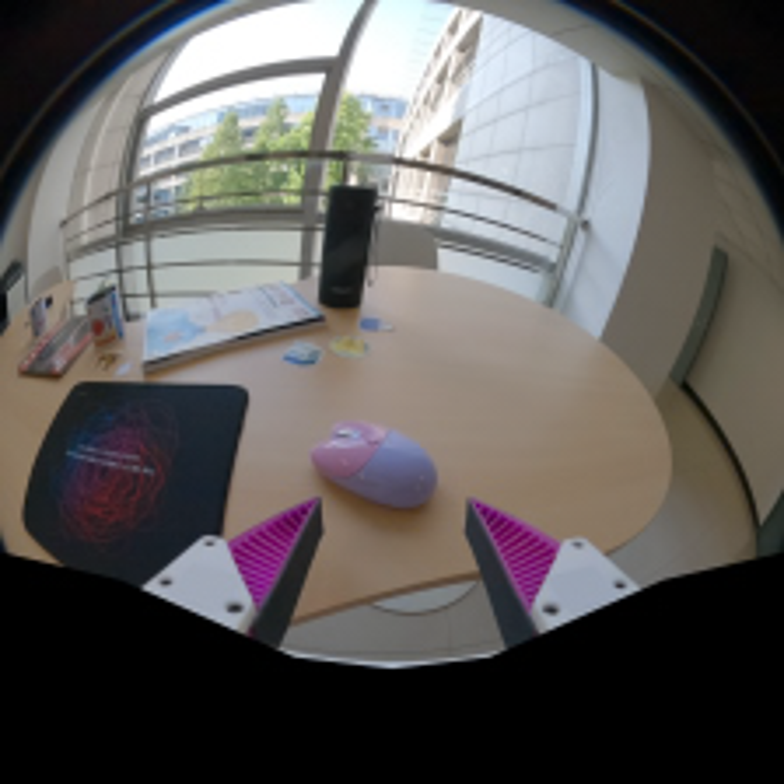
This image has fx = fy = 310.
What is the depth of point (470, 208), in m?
1.429
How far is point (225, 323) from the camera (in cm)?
38.8
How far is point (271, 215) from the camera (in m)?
1.407
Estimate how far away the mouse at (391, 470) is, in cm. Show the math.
Physical size ≈ 8.7 cm
Edges: (329, 439), (433, 491)
Apparent size = √((433 - 329)² + (491 - 439)²) = 116 px
Depth = focal length × physical size / apparent size = 310 × 8.7 / 116 = 23.2 cm
